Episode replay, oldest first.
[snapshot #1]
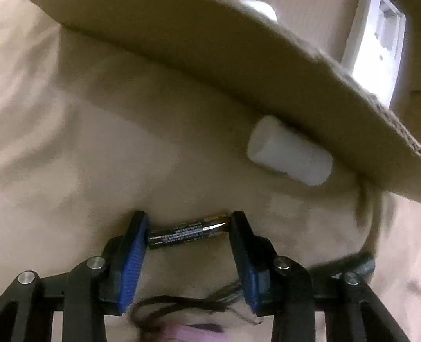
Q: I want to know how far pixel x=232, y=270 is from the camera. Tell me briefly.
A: Estimated at 11.9 centimeters.
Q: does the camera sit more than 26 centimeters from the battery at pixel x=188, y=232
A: no
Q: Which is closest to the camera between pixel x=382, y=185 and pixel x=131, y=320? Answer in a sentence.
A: That's pixel x=131, y=320.
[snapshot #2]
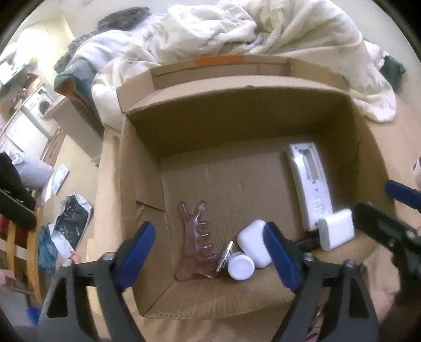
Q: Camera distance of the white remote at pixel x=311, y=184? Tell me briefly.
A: Depth: 18.2 centimeters.
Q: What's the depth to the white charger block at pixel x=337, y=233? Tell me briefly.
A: Approximately 13.5 centimeters.
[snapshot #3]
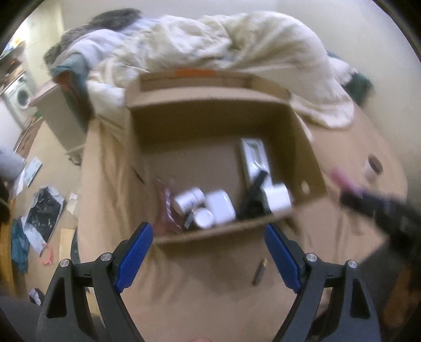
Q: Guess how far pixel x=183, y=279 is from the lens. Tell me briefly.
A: Around 20.7 centimeters.
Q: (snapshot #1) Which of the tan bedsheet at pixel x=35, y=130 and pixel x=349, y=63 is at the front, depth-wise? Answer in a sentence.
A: The closer one is the tan bedsheet at pixel x=35, y=130.
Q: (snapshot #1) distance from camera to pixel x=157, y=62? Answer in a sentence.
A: It's roughly 11.2 centimeters from the lens.
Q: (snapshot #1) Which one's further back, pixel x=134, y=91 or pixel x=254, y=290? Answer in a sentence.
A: My answer is pixel x=134, y=91.
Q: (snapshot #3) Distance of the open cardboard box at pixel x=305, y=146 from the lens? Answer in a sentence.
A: Its depth is about 23.9 centimeters.
